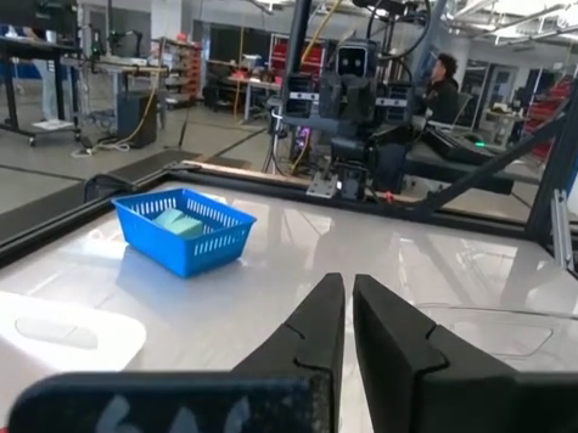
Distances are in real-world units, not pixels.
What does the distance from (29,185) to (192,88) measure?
2.267 metres

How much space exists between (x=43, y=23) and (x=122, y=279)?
3.714 metres

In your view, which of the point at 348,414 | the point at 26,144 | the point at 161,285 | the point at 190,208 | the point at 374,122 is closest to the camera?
the point at 348,414

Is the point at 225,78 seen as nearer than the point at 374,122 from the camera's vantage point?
No

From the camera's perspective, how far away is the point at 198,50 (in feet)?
13.834

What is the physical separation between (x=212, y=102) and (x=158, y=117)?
2.212 ft

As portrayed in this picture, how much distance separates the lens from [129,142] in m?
3.460

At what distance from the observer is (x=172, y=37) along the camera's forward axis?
4.202 meters

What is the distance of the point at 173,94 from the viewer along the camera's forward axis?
4.402m

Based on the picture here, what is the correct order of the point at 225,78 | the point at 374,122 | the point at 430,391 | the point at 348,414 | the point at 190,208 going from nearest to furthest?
the point at 430,391 < the point at 348,414 < the point at 190,208 < the point at 374,122 < the point at 225,78

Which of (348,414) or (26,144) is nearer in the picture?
(348,414)

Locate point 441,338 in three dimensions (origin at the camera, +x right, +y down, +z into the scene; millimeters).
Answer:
(26, 21, 67)

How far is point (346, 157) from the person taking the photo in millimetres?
726

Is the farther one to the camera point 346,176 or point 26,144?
point 26,144

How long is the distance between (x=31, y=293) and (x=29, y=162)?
303.2 centimetres

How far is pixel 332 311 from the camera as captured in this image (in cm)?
7.9

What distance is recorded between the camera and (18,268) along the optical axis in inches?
15.70

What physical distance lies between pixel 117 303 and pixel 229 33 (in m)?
4.289

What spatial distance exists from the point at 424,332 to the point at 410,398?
0.013 metres

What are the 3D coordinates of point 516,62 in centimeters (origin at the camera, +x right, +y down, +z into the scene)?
(203.2, -137.6, 338.5)

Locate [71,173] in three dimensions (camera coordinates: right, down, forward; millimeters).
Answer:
(-1487, -295, 2784)

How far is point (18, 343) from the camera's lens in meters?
0.288

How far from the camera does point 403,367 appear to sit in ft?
0.204
